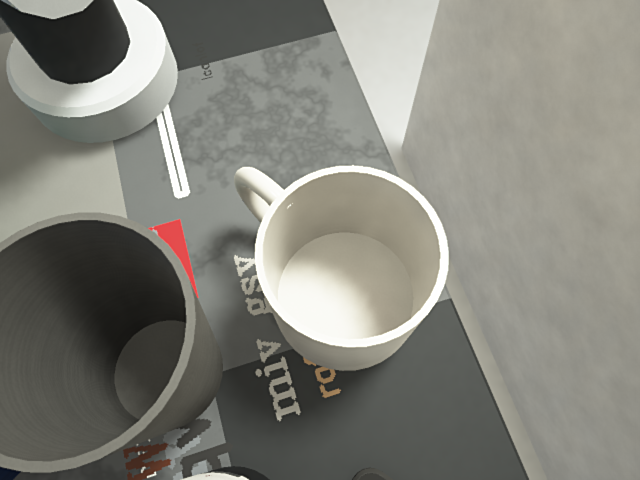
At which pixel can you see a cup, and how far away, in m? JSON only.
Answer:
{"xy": [96, 342], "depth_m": 0.241}

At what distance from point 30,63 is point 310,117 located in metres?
0.172

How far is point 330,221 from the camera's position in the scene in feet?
0.887

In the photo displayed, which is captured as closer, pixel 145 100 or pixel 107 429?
pixel 107 429

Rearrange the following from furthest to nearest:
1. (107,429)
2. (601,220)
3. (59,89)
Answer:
1. (601,220)
2. (59,89)
3. (107,429)

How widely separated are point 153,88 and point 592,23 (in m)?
0.444

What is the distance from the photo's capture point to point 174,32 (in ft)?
1.149

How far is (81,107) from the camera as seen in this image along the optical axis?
0.285 m

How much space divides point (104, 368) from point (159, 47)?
0.190 meters

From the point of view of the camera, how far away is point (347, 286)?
0.275 meters

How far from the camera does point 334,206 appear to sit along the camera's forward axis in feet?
0.832

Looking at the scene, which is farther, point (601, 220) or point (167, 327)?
point (601, 220)

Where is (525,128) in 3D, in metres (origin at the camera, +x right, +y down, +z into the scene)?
(0.278, -0.151, 0.669)

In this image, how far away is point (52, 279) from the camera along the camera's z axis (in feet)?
0.648

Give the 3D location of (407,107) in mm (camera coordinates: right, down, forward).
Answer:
(222, -336, 1255)

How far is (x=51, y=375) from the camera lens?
209 millimetres

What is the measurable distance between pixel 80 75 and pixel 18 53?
2.00 inches

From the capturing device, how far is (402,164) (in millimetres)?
1194
